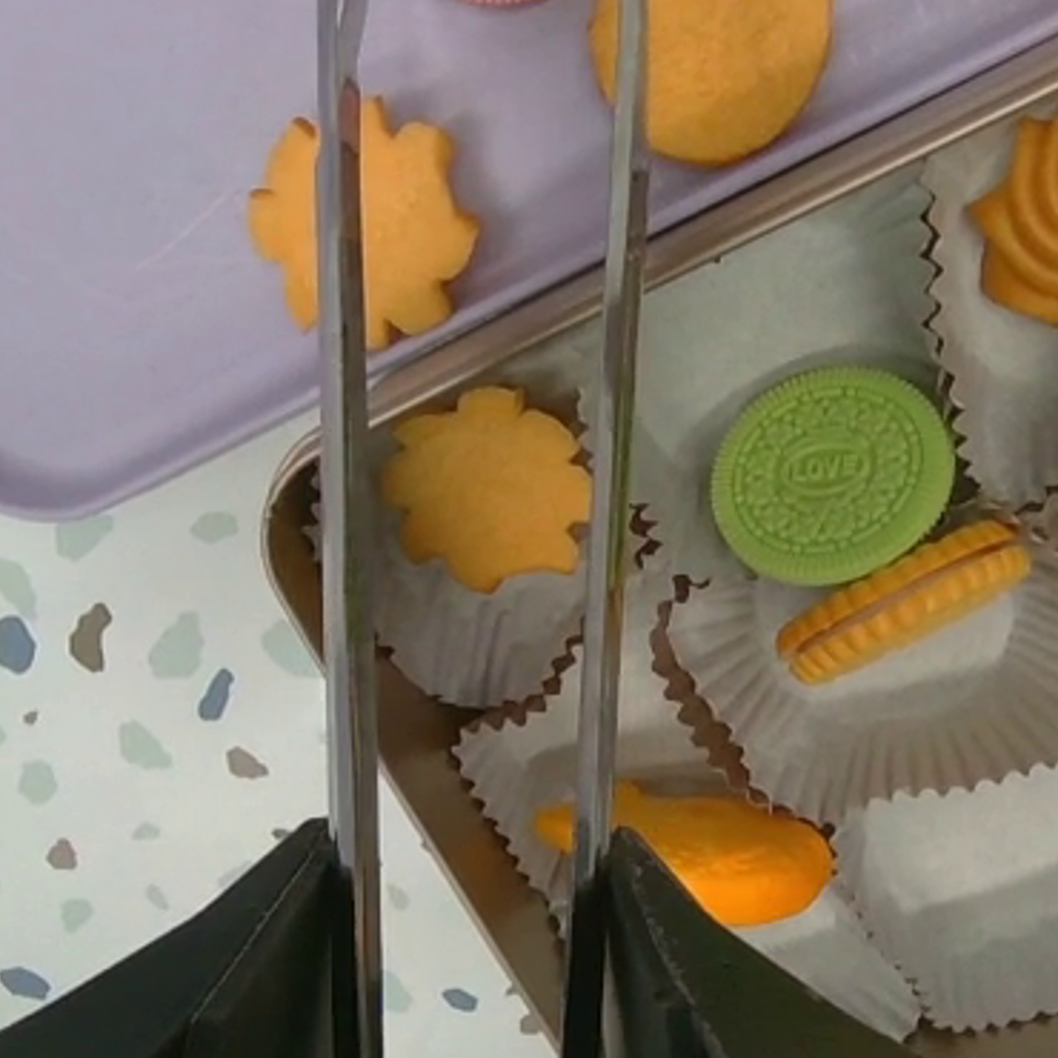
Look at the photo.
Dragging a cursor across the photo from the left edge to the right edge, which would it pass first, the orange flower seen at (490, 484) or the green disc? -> the orange flower
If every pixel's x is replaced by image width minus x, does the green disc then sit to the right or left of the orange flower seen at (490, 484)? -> left
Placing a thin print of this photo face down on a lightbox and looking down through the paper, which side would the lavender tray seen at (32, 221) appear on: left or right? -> right
